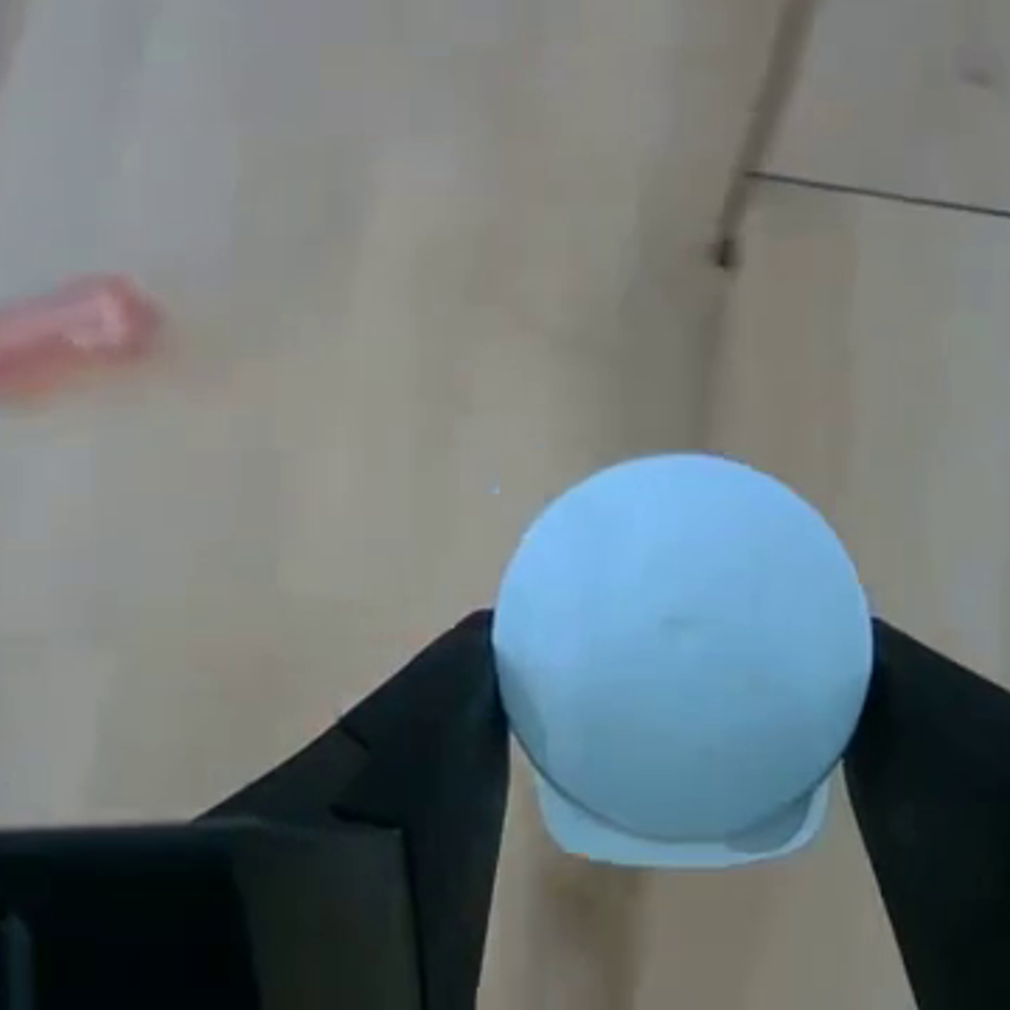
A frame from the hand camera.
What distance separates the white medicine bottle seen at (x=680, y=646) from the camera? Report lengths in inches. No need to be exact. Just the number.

4

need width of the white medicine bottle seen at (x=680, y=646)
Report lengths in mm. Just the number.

38

